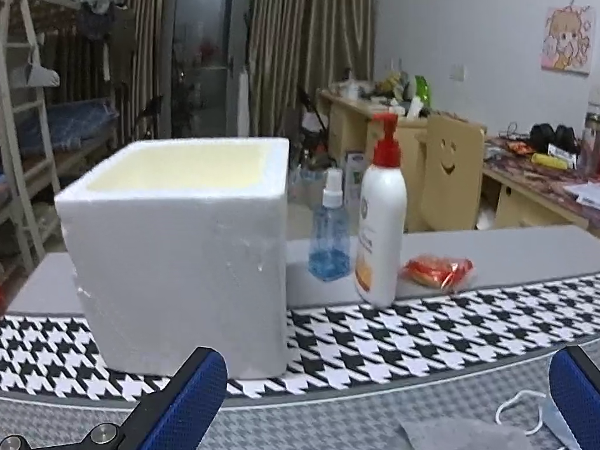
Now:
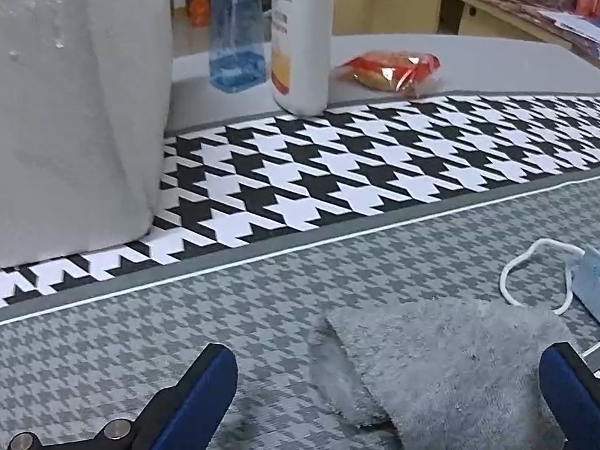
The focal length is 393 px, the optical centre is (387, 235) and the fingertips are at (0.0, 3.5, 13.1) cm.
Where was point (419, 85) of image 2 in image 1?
[457, 284]
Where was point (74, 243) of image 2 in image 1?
[232, 373]
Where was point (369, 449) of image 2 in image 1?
out of view
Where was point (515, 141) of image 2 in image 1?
[521, 324]
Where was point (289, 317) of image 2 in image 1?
[374, 428]
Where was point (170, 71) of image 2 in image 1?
[285, 261]
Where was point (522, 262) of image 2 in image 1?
[511, 404]
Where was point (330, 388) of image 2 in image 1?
out of view
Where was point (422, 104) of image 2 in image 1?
[458, 298]
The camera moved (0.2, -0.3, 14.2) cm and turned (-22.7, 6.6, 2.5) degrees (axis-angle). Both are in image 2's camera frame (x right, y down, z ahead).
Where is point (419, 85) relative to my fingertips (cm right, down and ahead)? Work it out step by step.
Same point in image 1: (457, 284)
Lens distortion: too large to triangulate
Depth by eye ≈ 30.1 cm
Right of the camera ≈ 2.6 cm
Down from the camera ≈ -12.2 cm
From the fingertips = (right, down, depth) − fingertips = (2.6, -12.2, 30.1) − (0.0, 3.5, 13.1) = (2.6, -15.7, 17.0) cm
Is that point where the fingertips would close? no
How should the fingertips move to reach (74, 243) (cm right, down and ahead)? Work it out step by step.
Same point in image 1: (232, 373)
Lens distortion: too large to triangulate
Depth by eye ≈ 15.2 cm
Right of the camera ≈ -15.9 cm
Down from the camera ≈ 0.4 cm
From the fingertips = (right, down, depth) − fingertips = (-15.9, 0.4, 15.2) − (0.0, 3.5, 13.1) = (-15.9, -3.1, 2.1) cm
Is that point where the fingertips would close? no
